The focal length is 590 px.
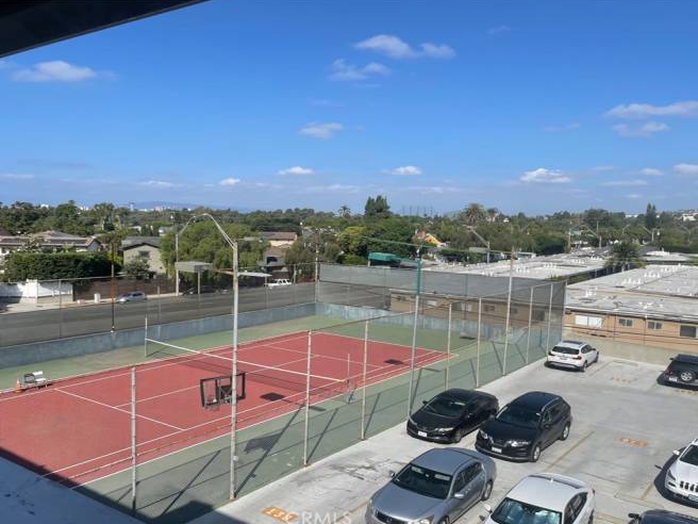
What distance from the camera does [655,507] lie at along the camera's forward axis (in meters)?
13.3

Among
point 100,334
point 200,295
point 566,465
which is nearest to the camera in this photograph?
point 566,465

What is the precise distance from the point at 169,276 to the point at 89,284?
10.4 m

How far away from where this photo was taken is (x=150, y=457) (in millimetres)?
16534

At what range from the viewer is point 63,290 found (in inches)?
1826

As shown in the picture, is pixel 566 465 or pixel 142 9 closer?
pixel 142 9

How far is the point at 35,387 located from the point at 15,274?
34199 mm

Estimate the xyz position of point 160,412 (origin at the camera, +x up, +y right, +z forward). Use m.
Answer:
(-5.46, -6.85, 21.08)

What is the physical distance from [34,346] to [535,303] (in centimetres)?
2397

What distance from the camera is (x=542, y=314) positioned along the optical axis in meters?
29.6

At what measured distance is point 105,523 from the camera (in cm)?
207

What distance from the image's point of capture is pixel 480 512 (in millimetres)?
12563

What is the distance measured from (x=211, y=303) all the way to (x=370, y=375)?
49.6 ft

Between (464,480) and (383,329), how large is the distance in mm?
27037

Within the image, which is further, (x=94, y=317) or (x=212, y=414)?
(x=94, y=317)

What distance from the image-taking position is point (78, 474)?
15103mm

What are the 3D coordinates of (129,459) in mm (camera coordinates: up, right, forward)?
(-5506, -6132, 16184)

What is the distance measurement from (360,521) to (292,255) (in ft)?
190

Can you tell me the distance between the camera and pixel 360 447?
16279 millimetres

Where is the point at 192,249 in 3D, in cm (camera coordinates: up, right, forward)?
(115, -1478, 5484)

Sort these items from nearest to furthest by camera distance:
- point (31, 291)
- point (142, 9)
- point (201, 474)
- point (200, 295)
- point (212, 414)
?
point (142, 9) < point (201, 474) < point (212, 414) < point (200, 295) < point (31, 291)

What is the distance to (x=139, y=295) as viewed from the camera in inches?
2017

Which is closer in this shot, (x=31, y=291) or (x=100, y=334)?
(x=100, y=334)
